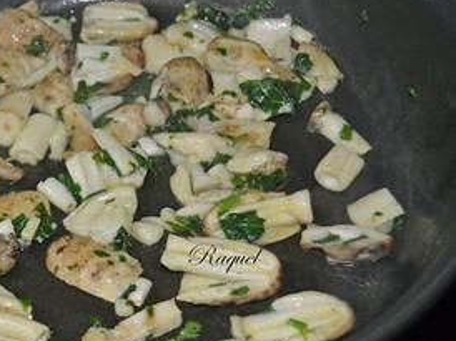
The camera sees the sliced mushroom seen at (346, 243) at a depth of 572 millimeters.
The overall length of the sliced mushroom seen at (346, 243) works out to 33 millimeters.
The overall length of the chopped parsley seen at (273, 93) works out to 25 millimeters.
